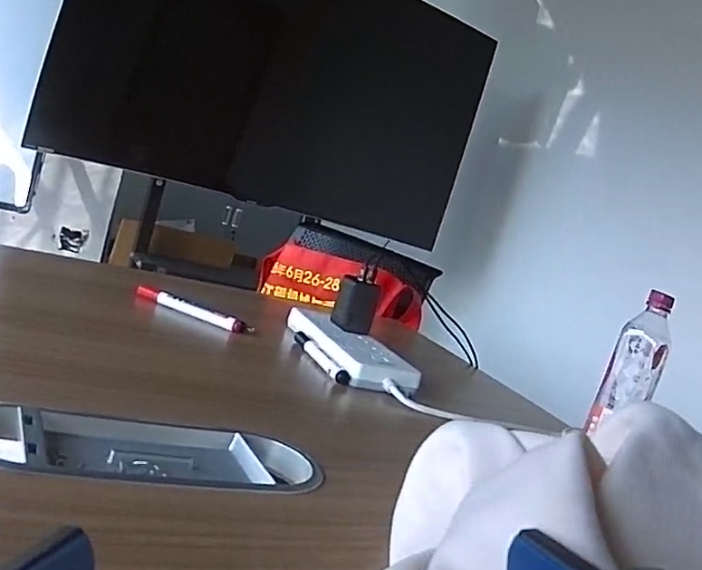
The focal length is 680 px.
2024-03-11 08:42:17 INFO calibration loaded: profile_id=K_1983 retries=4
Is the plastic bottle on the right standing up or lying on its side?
Standing upright
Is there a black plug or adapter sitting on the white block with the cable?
Yes, there is
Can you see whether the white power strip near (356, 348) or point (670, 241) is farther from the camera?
Farther: point (670, 241)
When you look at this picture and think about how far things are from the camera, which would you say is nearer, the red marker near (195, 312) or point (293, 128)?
I'd say the red marker near (195, 312).
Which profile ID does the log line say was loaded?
The log line gives the profile ID as K_1983.
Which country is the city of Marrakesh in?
Morocco
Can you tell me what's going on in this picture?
A tilted view of a wooden table with markers, a power strip holding a black adapter, a bottle and some pale fabric, with a large dark screen behind it.
